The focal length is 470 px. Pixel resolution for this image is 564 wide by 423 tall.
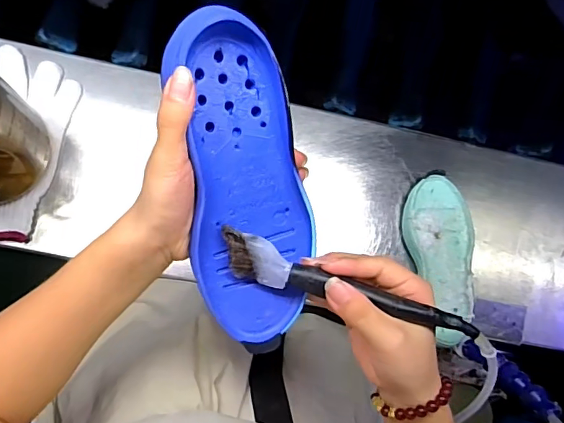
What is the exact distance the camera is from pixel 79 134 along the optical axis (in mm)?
564

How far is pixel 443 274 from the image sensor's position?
0.556 metres

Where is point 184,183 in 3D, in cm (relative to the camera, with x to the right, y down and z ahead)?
(-5.9, -1.7, 28.9)

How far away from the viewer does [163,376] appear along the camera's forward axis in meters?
0.406

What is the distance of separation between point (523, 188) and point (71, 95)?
561 millimetres

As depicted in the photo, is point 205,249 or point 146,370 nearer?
point 205,249

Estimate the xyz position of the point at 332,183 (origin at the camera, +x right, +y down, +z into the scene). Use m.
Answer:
(0.063, -0.033, 0.591)

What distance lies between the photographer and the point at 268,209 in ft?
1.072

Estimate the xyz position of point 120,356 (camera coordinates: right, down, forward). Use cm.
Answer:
(-15.9, 14.3, 45.5)

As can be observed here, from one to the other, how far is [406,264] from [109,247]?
0.376 meters

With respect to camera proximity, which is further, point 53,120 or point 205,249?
point 53,120

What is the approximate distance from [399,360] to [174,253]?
0.163 meters

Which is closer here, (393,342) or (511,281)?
(393,342)

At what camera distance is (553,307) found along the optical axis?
0.600 meters

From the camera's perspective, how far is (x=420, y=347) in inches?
11.93

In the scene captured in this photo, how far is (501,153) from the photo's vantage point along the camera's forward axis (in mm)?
610

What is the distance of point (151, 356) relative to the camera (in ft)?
1.411

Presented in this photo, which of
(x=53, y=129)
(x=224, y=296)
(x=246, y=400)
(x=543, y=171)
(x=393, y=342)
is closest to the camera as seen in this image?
(x=393, y=342)

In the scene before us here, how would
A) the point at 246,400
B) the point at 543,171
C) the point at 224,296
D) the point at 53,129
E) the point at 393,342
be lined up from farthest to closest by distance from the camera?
the point at 543,171 → the point at 53,129 → the point at 246,400 → the point at 224,296 → the point at 393,342

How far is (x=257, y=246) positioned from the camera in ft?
1.017

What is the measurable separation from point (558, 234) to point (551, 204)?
0.039 metres

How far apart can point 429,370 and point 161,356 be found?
240 mm

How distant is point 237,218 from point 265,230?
0.021 meters
